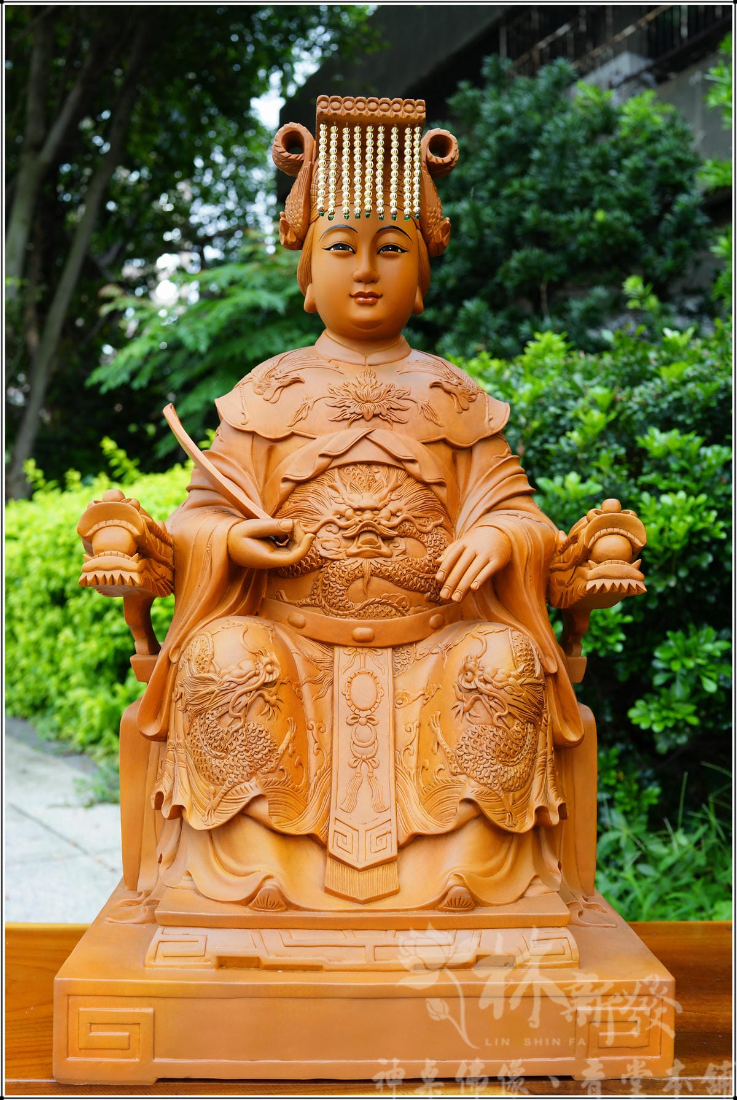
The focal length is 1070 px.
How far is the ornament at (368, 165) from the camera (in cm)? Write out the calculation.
Endpoints: (370, 125), (367, 216)
Physical size ≈ 8.9 cm
Size in pixels = √((370 − 367)² + (216 − 125)²) = 91 px
Depth = focal length × physical size / size in pixels = 1070 × 8.9 / 91 = 104.6 cm
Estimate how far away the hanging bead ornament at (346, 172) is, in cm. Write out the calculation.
Endpoints: (345, 126), (345, 218)
Physical size ≈ 8.8 cm
Size in pixels = 218 − 126 = 92 px
Depth = focal length × physical size / size in pixels = 1070 × 8.8 / 92 = 102.3 cm
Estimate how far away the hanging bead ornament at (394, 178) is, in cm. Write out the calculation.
Endpoints: (395, 126), (393, 219)
Physical size ≈ 9.1 cm
Size in pixels = √((395 − 393)² + (219 − 126)²) = 93 px
Depth = focal length × physical size / size in pixels = 1070 × 9.1 / 93 = 104.7 cm
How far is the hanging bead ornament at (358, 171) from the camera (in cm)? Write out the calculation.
Endpoints: (357, 125), (357, 217)
Physical size ≈ 8.9 cm
Size in pixels = 217 − 125 = 92 px
Depth = focal length × physical size / size in pixels = 1070 × 8.9 / 92 = 103.5 cm
